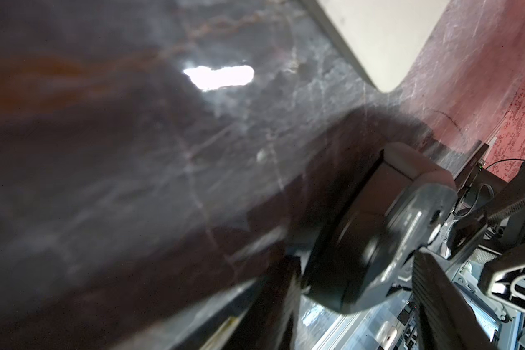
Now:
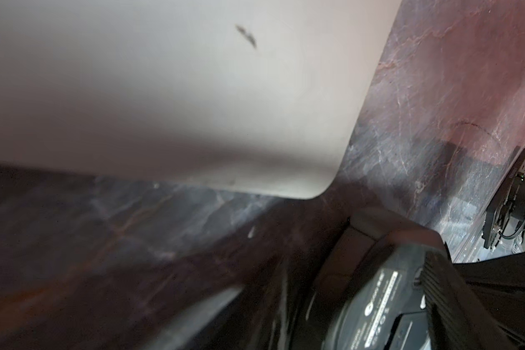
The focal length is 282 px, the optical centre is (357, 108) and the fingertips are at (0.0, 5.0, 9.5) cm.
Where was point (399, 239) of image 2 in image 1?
[430, 178]
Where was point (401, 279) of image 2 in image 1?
[422, 218]
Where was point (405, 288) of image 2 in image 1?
[422, 227]
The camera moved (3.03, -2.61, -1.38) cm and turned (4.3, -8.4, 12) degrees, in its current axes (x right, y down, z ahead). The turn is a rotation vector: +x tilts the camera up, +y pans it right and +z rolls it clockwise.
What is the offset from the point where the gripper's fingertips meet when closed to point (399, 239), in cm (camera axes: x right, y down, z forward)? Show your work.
In image 1: (430, 178)
Lens distortion: small
With the camera's turn undone = (430, 178) rotated by (-4.3, 8.4, -12) degrees = (495, 183)
Parallax in x = 495 - 399 = 96 px
Pixels from centre = 495 - 357 = 138 px
Depth = (focal length * move right - pixels from centre * move ahead) / parallax = (282 * 3.03 - 138 * (-1.38)) / 96 = (854.46 - (-190.44)) / 96 = 1044.9 / 96 = 10.9 cm
Right of the camera ~ 1.6 cm
Down from the camera ~ 4.7 cm
Offset = (right, down, depth) - fingertips = (1.6, 4.7, 10.9) - (0.0, 5.0, 9.5) = (1.6, -0.3, 1.4) cm
Would the fingertips close on that exact spot? maybe
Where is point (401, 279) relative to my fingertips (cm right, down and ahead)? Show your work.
In image 1: (422, 218)
Lens distortion: small
With the camera's turn undone = (422, 218) rotated by (-4.3, 8.4, -12) degrees = (496, 228)
Parallax in x = 496 - 401 = 95 px
Pixels from centre = 496 - 357 = 139 px
Depth = (focal length * move right - pixels from centre * move ahead) / parallax = (282 * 3.03 - 139 * (-1.38)) / 95 = (854.46 - (-191.82)) / 95 = 1046.28 / 95 = 11.0 cm
Right of the camera ~ 1.8 cm
Down from the camera ~ 6.2 cm
Offset = (right, down, depth) - fingertips = (1.8, 6.2, 11.0) - (0.0, 5.0, 9.5) = (1.8, 1.2, 1.5) cm
Would the fingertips close on that exact spot? no
